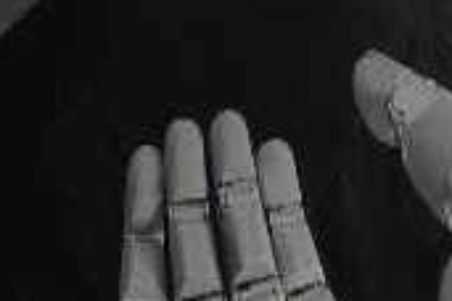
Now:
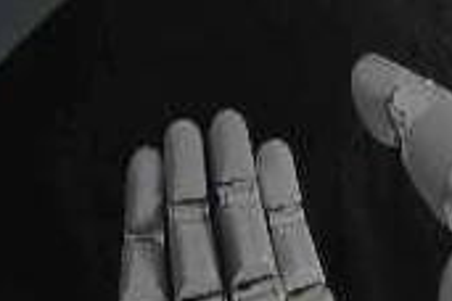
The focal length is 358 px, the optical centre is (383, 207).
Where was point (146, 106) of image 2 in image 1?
[145, 103]
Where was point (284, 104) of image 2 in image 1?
[284, 102]
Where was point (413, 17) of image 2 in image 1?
[414, 14]
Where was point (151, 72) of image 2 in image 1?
[149, 65]
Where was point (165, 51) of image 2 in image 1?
[163, 43]
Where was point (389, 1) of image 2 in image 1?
out of view
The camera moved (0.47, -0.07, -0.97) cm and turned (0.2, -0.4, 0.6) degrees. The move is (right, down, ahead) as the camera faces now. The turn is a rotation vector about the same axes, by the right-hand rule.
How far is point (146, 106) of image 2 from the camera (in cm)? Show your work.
In image 1: (145, 103)
Lens distortion: too large to triangulate
Depth ≈ 48.1 cm
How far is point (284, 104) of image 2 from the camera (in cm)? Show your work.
In image 1: (284, 102)
Lens distortion: too large to triangulate
Depth ≈ 65.0 cm
